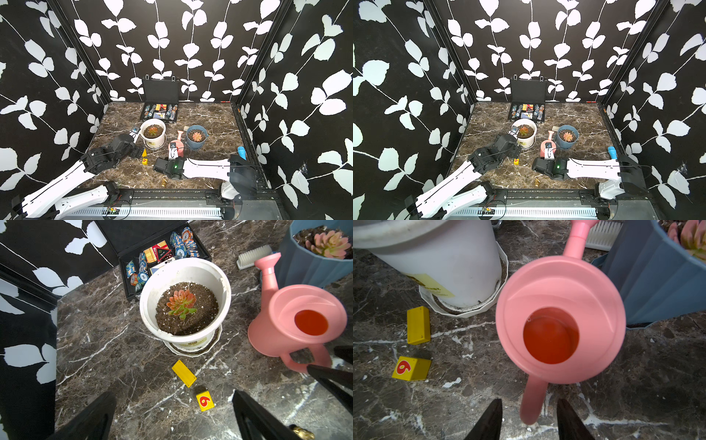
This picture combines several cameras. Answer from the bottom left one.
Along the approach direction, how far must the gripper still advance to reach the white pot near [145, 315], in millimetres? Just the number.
149
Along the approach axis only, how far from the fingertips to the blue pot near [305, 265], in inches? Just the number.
7.2
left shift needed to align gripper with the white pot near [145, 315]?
Yes.
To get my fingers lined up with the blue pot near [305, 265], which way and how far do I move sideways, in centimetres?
24.1 right
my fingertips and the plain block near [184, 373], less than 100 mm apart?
No.
